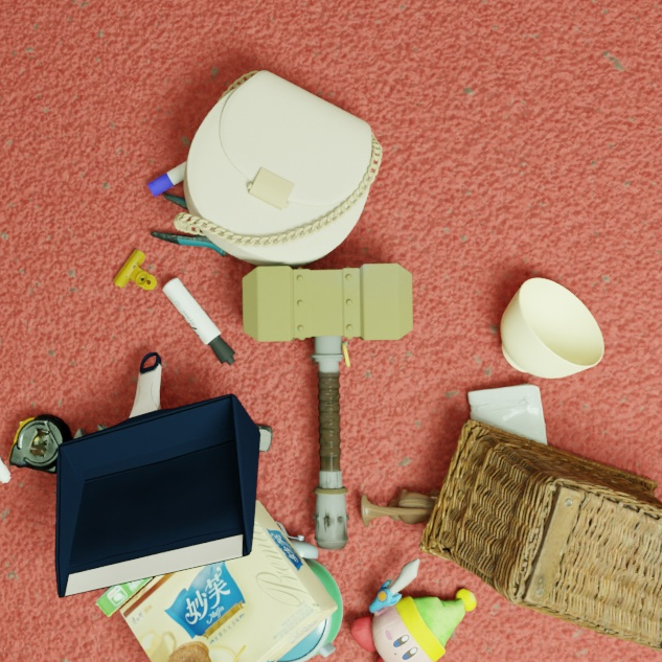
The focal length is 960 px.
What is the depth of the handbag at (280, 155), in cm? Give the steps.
Endpoints: (194, 134), (359, 219)
Physical size ≈ 21.9 cm
Size in pixels = √((359 − 194)² + (219 − 134)²) = 186 px
Depth = focal length × physical size / size in pixels = 960 × 21.9 / 186 = 113.0 cm
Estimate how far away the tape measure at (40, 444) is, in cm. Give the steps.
Endpoints: (49, 414), (35, 470)
Physical size ≈ 7.1 cm
Size in pixels = √((49 − 35)² + (470 − 414)²) = 58 px
Depth = focal length × physical size / size in pixels = 960 × 7.1 / 58 = 117.5 cm
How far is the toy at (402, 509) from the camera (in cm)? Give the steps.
Endpoints: (360, 507), (435, 504)
Physical size ≈ 8.7 cm
Size in pixels = √((435 − 360)² + (507 − 504)²) = 75 px
Depth = focal length × physical size / size in pixels = 960 × 8.7 / 75 = 111.4 cm
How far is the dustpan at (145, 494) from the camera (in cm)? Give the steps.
Endpoints: (55, 494), (256, 494)
Physical size ≈ 22.7 cm
Size in pixels = 256 − 55 = 201 px
Depth = focal length × physical size / size in pixels = 960 × 22.7 / 201 = 108.4 cm
